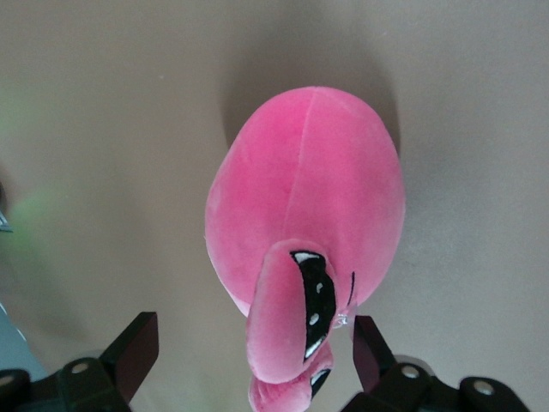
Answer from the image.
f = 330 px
how much distance between gripper fingers and the pink toy at <305, 203>
(a) 70 millimetres
(b) 47 millimetres
(c) 32 millimetres
(a) 70 millimetres
